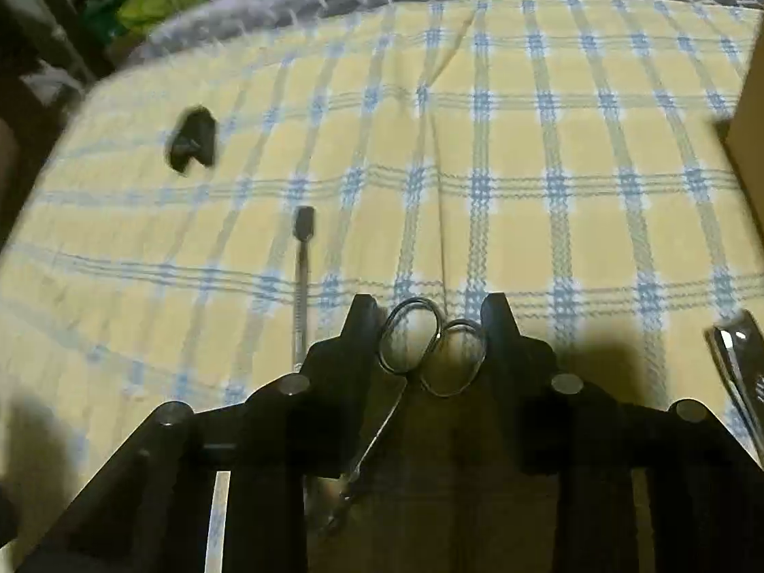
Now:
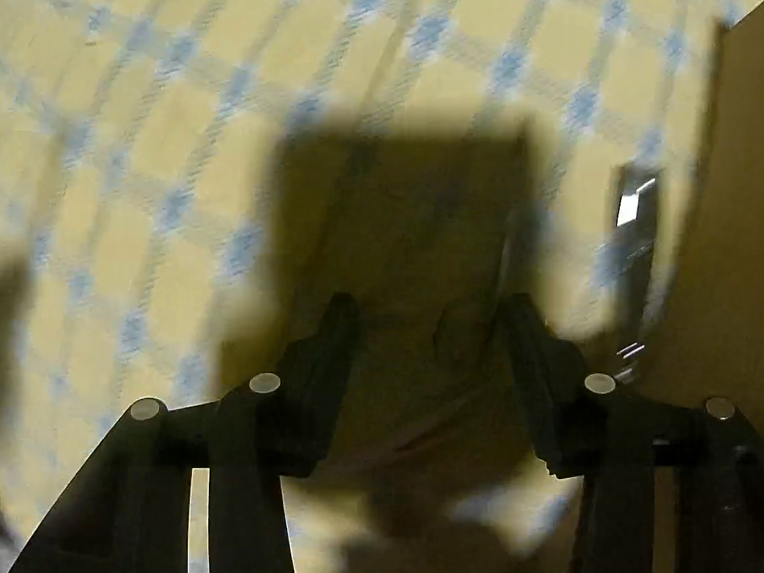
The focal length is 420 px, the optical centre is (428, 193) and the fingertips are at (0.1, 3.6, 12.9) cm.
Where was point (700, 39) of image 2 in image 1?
[710, 152]
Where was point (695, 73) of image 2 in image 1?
[724, 189]
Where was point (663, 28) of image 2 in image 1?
[676, 167]
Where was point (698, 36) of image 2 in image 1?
[707, 151]
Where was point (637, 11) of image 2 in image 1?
[645, 167]
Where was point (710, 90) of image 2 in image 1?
[744, 197]
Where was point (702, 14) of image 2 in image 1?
[698, 127]
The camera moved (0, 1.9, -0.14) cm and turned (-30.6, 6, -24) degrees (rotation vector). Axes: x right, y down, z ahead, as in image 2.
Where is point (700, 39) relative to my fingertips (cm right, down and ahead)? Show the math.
Same point in image 1: (710, 152)
Lens distortion: too large to triangulate
Estimated depth ≈ 13.7 cm
Right of the camera ≈ 11.2 cm
Down from the camera ≈ -6.3 cm
From the fingertips = (right, down, depth) - fingertips = (11.2, -6.3, 13.7) - (0.1, 3.6, 12.9) = (11.1, -9.9, 0.8) cm
Between the fingers? no
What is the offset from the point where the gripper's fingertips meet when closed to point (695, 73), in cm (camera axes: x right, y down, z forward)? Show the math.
Same point in image 1: (724, 189)
Lens distortion: too large to triangulate
Estimated depth ≈ 13.5 cm
Right of the camera ≈ 10.5 cm
Down from the camera ≈ -4.7 cm
From the fingertips = (right, down, depth) - fingertips = (10.5, -4.7, 13.5) - (0.1, 3.6, 12.9) = (10.4, -8.3, 0.6) cm
Between the fingers? no
